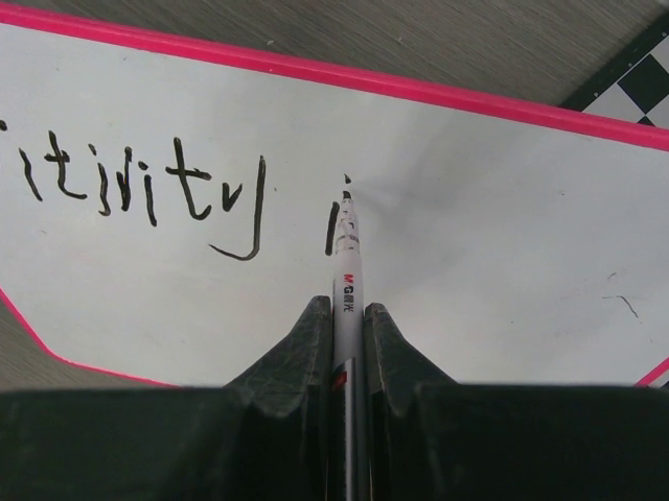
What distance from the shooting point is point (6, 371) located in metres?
0.428

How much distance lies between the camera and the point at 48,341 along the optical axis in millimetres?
360

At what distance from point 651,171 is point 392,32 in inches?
11.37

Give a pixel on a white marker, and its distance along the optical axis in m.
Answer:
[347, 273], 0.136 m

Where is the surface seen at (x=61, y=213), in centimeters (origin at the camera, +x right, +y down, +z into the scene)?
(-14.2, -1.9, 24.3)

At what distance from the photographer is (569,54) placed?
37.3 cm

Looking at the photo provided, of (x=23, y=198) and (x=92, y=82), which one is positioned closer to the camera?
(x=92, y=82)

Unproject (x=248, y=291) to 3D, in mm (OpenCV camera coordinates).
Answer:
(-48, 23, 255)

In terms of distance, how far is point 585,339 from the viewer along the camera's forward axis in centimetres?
22.4

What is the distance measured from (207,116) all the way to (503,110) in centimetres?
11.0

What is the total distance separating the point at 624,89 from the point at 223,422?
425mm

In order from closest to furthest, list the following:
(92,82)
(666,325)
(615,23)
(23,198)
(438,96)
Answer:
(438,96)
(92,82)
(666,325)
(23,198)
(615,23)

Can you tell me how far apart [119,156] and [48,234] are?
90mm

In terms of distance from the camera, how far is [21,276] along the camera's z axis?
0.975 ft

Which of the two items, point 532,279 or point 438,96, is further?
point 532,279

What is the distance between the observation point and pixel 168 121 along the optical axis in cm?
18.5

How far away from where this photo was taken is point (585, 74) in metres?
0.372

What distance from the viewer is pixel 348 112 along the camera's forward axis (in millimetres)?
163
